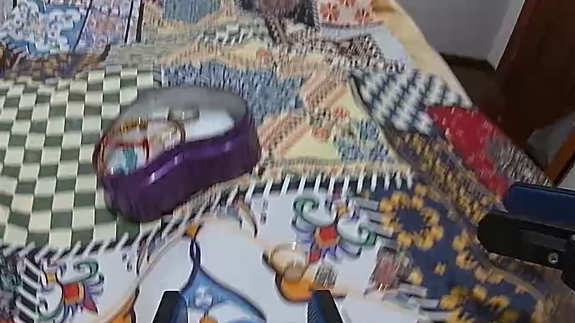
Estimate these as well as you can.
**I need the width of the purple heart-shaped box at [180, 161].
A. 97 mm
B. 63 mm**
A

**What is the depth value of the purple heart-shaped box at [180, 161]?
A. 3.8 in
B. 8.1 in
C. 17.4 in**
B

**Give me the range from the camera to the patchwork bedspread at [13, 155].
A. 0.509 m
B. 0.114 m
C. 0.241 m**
C

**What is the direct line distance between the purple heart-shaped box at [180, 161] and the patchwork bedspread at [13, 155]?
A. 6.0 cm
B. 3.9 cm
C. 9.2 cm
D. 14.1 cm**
D

